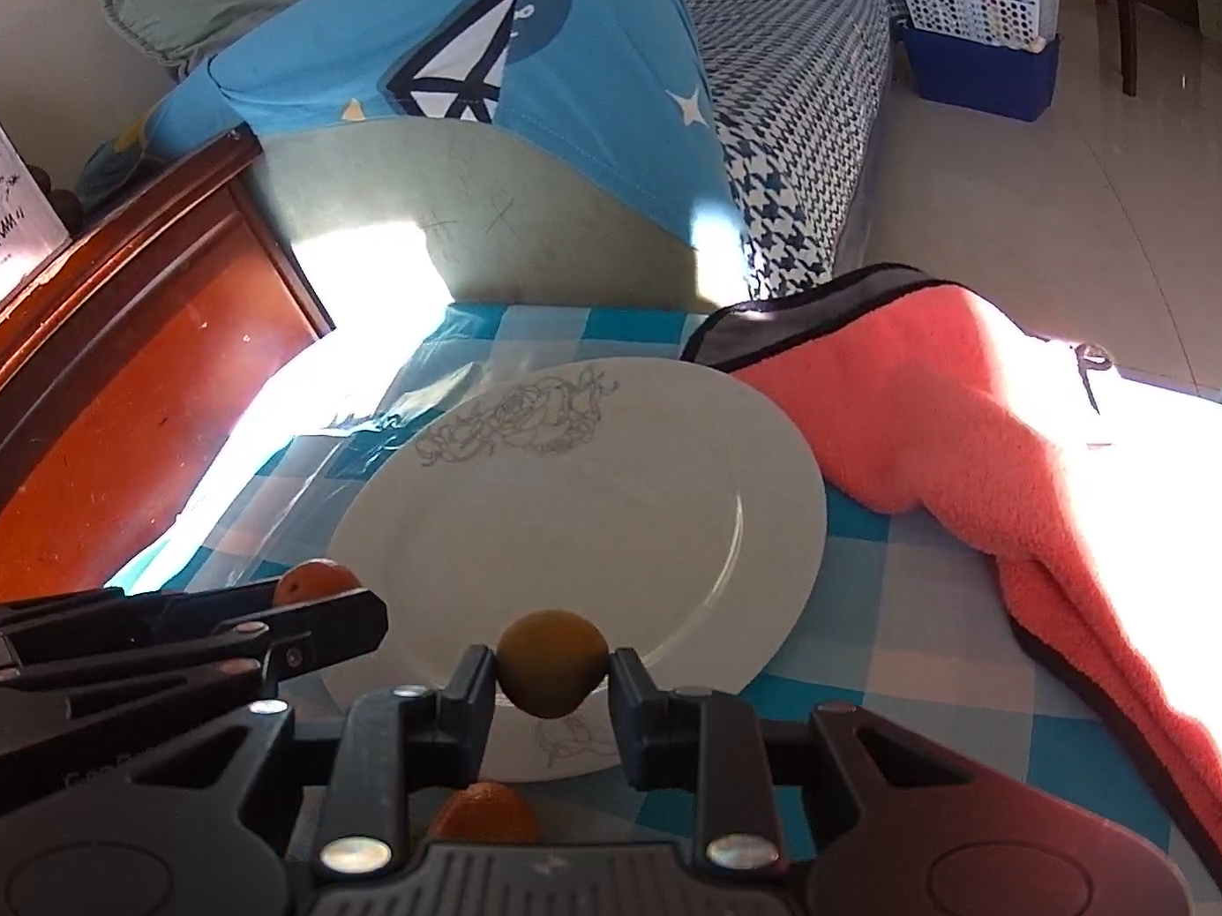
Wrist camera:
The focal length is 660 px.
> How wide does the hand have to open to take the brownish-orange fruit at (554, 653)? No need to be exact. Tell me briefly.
The brownish-orange fruit at (554, 653): about 23 millimetres.
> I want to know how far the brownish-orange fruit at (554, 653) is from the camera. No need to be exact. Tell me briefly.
Somewhere near 138 millimetres.
